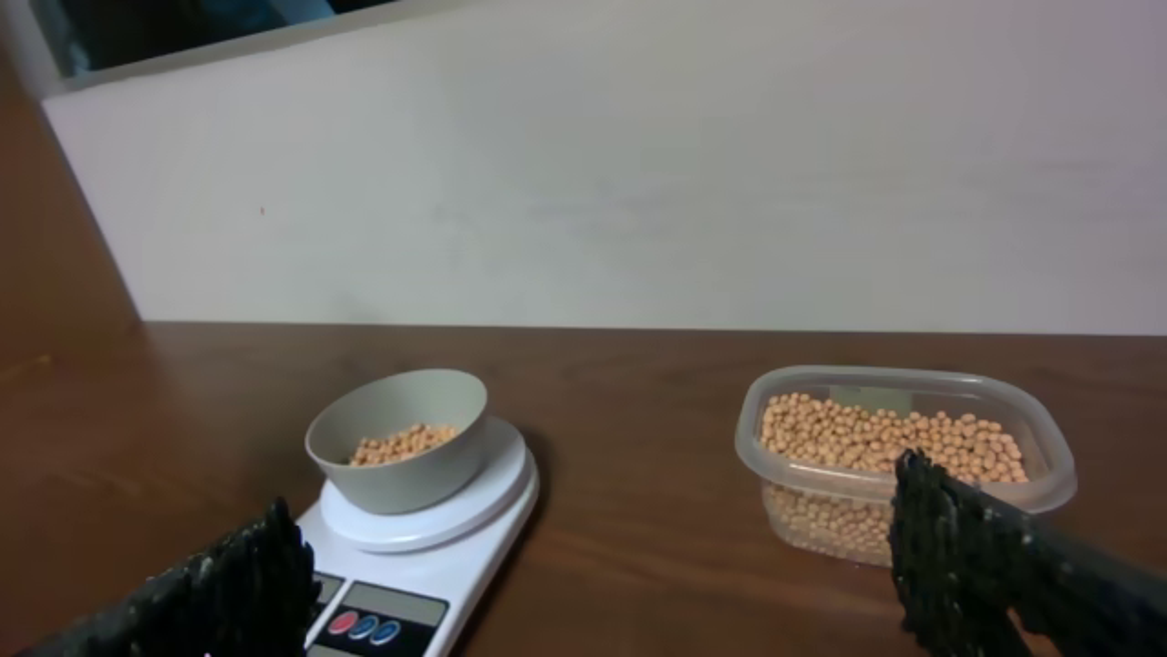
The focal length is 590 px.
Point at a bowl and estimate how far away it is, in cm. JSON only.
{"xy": [427, 395], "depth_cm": 44.7}
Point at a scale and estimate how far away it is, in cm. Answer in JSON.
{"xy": [407, 564], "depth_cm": 35.0}
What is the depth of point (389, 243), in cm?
74.6
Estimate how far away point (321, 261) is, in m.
0.797
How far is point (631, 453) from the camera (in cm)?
46.0
